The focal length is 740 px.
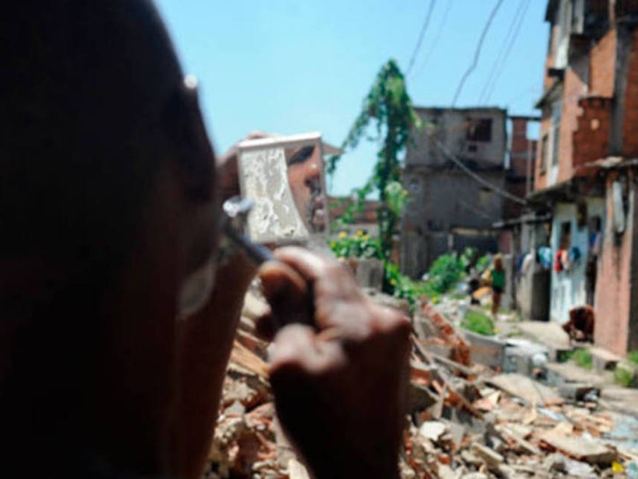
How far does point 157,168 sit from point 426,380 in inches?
263

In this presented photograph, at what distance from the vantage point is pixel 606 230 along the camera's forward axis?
548 inches

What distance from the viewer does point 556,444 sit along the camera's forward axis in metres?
7.49

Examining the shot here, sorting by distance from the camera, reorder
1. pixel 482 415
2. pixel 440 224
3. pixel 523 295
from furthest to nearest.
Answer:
pixel 440 224 → pixel 523 295 → pixel 482 415

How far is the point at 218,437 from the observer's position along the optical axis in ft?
13.2

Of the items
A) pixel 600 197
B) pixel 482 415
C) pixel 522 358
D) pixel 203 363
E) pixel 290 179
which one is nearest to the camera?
pixel 203 363

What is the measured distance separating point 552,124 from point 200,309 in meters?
20.3

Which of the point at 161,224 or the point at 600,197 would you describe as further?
the point at 600,197

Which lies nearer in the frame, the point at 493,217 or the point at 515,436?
the point at 515,436

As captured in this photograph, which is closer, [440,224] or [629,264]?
[629,264]

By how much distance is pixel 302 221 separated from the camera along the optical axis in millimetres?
1591

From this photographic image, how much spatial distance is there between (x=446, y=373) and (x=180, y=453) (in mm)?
7539

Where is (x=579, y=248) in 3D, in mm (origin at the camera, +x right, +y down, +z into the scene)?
(5798, 192, 16575)

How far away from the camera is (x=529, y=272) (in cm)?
2094

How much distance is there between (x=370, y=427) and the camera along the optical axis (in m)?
0.86

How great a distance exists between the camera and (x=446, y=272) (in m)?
27.8

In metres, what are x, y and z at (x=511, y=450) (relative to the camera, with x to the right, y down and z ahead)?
(1.88, 2.07, 7.26)

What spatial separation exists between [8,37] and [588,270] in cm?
1601

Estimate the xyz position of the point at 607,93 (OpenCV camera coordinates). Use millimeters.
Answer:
(5992, -3035, 15452)

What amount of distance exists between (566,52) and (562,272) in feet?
18.0

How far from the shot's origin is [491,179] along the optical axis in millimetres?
32348

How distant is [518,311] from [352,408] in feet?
73.5

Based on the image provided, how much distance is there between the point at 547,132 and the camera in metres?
20.9
